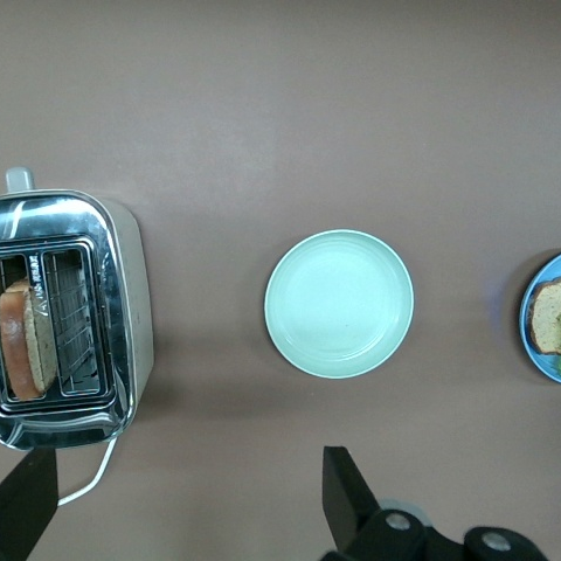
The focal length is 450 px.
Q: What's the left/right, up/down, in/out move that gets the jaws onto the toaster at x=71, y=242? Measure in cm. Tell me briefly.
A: Travel 12.5 cm left, 7.9 cm up and 25.7 cm forward.
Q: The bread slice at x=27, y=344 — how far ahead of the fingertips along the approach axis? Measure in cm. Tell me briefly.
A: Approximately 22.5 cm.
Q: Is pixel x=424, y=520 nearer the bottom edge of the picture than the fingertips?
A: Yes.
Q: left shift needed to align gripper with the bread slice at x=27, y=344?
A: yes
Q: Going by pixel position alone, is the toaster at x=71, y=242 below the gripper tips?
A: No.
